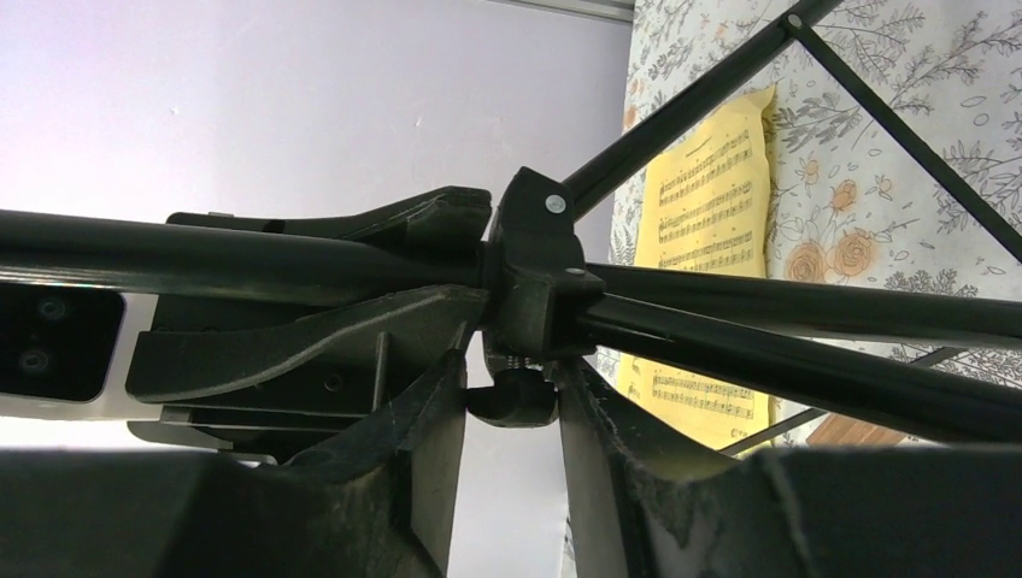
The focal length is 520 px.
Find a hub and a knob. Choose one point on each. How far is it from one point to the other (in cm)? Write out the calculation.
Hub: at (536, 283), depth ≈ 14.5 cm
Knob: at (511, 401), depth ≈ 14.3 cm
Difference across the image ≈ 3.3 cm
Depth difference = 14.5 - 14.3 = 0.2 cm
Distance = √(difference across the image² + depth difference²) = √(3.3² + 0.2²) = 3.3 cm
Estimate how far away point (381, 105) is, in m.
0.69
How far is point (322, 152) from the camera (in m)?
0.69
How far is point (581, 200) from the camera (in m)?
0.19
